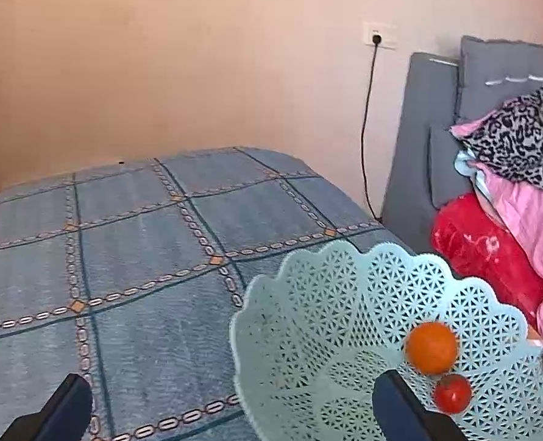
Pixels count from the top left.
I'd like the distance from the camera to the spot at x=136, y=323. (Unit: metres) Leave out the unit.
0.264
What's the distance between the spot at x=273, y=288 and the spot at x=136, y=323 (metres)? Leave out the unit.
0.112
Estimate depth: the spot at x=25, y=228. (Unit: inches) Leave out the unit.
14.2
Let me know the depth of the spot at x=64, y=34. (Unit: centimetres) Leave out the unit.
85.2
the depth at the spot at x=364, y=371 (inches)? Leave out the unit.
9.3
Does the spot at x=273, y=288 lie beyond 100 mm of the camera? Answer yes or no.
yes
